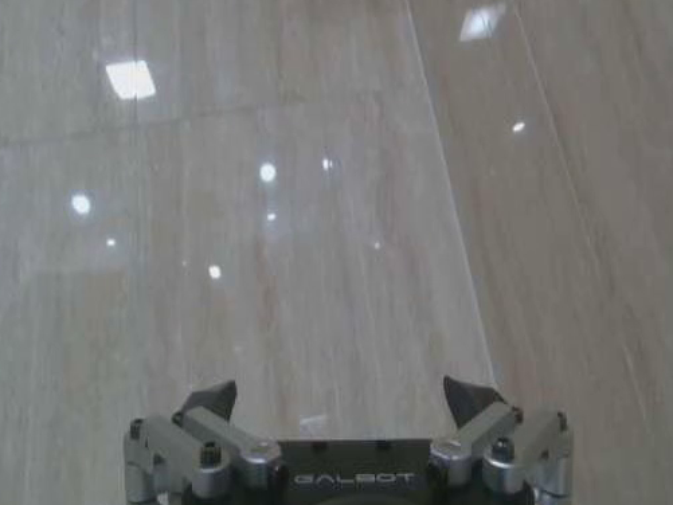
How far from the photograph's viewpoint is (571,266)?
46.1 cm

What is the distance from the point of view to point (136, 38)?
2.419ft

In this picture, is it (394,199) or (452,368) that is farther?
(394,199)

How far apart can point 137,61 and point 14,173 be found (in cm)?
23.3

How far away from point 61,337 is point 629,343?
0.670 meters

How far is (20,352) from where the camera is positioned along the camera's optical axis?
1.875 feet

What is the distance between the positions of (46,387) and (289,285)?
13.36 inches

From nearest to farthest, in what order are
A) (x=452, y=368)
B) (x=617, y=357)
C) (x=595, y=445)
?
1. (x=617, y=357)
2. (x=595, y=445)
3. (x=452, y=368)

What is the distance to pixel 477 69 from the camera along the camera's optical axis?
0.619 m

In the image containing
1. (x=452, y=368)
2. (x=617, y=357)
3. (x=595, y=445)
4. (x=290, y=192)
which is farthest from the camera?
(x=290, y=192)

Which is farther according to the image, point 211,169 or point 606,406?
point 211,169

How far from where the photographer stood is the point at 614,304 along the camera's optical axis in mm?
405

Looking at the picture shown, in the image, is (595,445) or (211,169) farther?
(211,169)

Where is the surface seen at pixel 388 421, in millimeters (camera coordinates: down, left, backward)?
(166, -67, -568)

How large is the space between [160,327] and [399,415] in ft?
1.114

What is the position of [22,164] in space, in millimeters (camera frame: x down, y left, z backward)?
(-103, 490, -657)

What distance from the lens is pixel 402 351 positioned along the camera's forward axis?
60.0 cm

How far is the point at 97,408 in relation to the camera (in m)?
0.556

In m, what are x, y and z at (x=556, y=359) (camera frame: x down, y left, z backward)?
(0.093, -0.253, -0.504)

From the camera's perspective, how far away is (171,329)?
0.596 meters

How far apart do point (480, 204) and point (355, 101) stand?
0.242 metres

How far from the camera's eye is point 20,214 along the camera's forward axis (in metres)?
0.633

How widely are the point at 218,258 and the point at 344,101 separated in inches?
11.37
